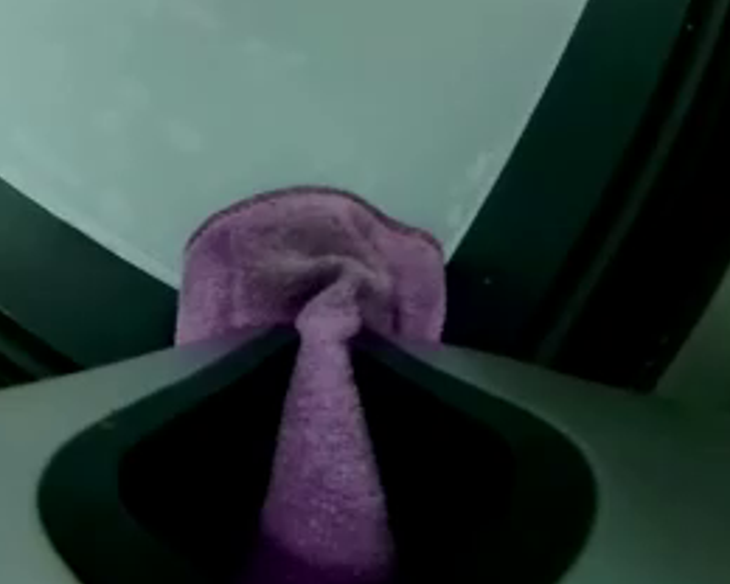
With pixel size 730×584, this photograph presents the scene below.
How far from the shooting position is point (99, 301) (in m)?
0.143

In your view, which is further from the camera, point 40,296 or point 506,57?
point 40,296

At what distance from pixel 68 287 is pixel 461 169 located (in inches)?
5.72

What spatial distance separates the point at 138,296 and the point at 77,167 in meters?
0.050

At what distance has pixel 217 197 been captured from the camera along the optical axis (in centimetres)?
13.3

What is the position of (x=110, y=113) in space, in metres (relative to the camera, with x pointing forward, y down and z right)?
(0.118, -0.053, -0.085)

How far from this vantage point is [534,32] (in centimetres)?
11.4

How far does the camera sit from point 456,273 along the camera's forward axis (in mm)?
143

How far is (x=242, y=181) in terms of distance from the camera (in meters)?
0.131

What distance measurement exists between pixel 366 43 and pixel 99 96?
92 mm

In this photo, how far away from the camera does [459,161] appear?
0.434 feet

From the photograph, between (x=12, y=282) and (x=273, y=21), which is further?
(x=12, y=282)

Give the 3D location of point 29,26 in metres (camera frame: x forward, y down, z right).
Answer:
(0.101, -0.081, -0.119)

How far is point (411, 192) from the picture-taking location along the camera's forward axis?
0.447ft

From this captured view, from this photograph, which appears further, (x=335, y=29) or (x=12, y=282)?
(x=12, y=282)

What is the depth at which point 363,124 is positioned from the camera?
12.5 centimetres

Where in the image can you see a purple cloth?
(310, 282)

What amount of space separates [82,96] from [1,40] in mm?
42
